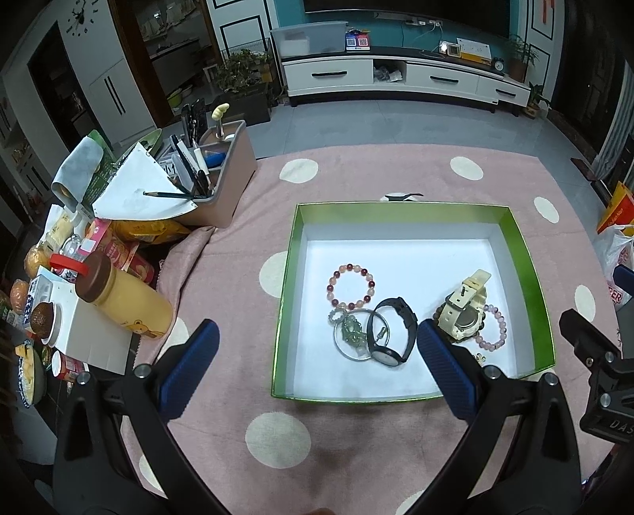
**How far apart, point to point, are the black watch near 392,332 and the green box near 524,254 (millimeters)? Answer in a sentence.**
The vector from the black watch near 392,332 to the green box near 524,254 has a length of 186 mm.

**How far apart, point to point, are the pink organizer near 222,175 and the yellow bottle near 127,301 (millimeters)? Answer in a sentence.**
The vector from the pink organizer near 222,175 to the yellow bottle near 127,301 has a length of 223 mm.

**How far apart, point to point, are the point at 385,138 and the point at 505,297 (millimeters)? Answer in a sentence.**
The vector from the point at 385,138 to the point at 505,297 has a length of 1212 mm.

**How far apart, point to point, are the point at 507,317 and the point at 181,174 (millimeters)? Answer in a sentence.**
The vector from the point at 507,317 to the point at 181,174 has a length of 508 mm.

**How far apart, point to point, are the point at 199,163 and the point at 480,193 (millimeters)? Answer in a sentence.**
The vector from the point at 199,163 to the point at 480,193 has a length of 470 mm.

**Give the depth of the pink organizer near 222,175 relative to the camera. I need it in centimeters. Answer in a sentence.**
The pink organizer near 222,175 lies at roughly 33.3 cm from the camera.

